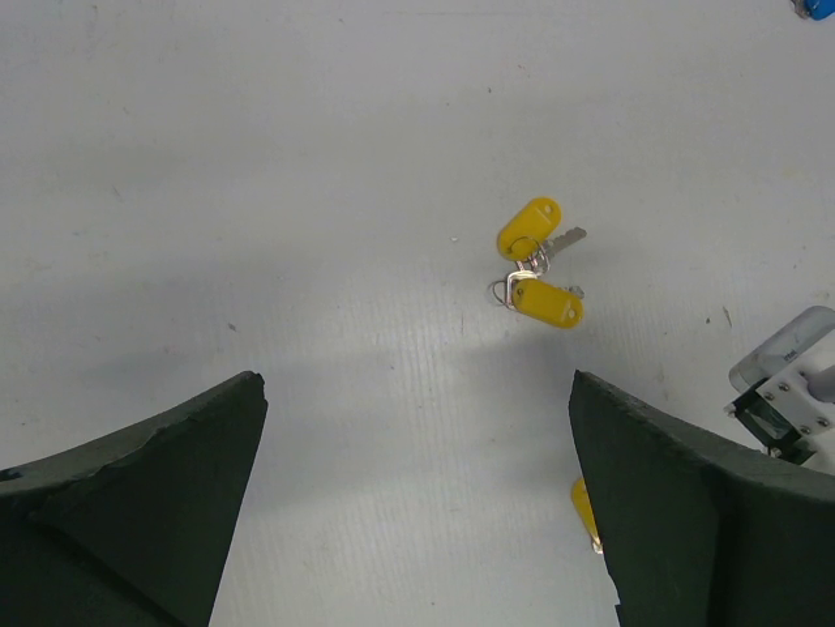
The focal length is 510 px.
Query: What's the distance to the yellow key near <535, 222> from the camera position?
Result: around 31.4 cm
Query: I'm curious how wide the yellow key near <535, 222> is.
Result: around 2.3 cm
